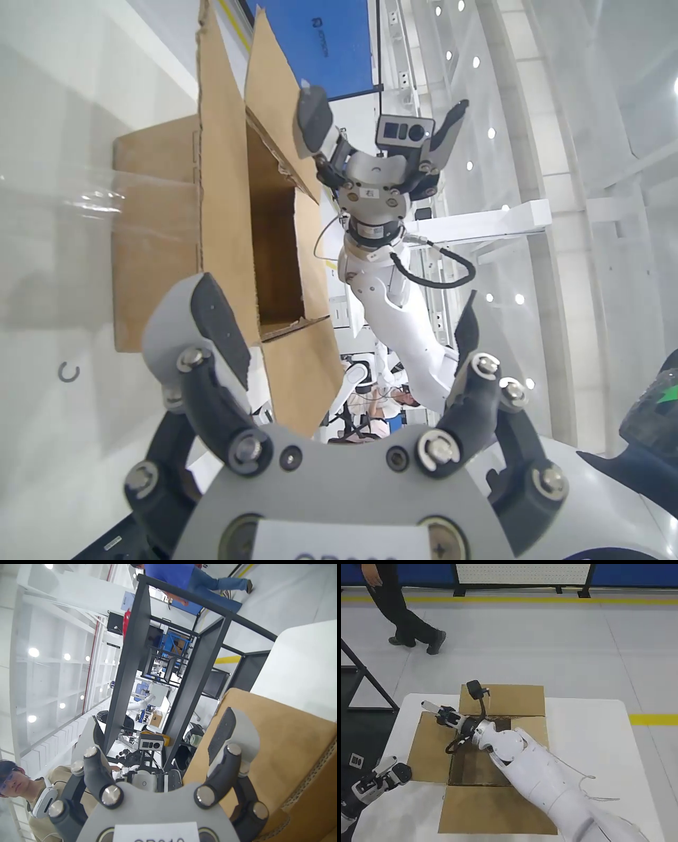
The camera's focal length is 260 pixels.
Find the distance between the box @ (159, 211) and the camera.
A: 0.25 metres
B: 0.12 metres
Answer:
A: 0.25 metres
How far is point (427, 88) located from the box @ (159, 211)?
A: 4.98 metres
B: 7.30 metres
Answer:
B: 7.30 metres
I want to know how far point (481, 349) is from the camera.
A: 0.17 metres
B: 0.05 metres
C: 0.09 metres
Answer:
C: 0.09 metres
quick check: point (427, 88) or point (139, 225) closer to cam?
A: point (427, 88)
B: point (139, 225)
Answer:
B: point (139, 225)
Tell me if point (502, 103) is beyond 9.3 metres from the camera.
A: Yes
B: No
Answer:
B: No
depth of point (149, 313)
A: 0.09 metres
B: 0.24 metres
C: 0.39 metres
D: 0.15 metres
Answer:
B: 0.24 metres
please estimate depth for point (91, 165)
A: 0.24 metres
B: 0.46 metres
Answer:
A: 0.24 metres
From the camera, how far is point (505, 428)?
A: 0.07 metres
B: 0.03 metres
C: 0.02 metres
Answer:
A: 0.07 metres
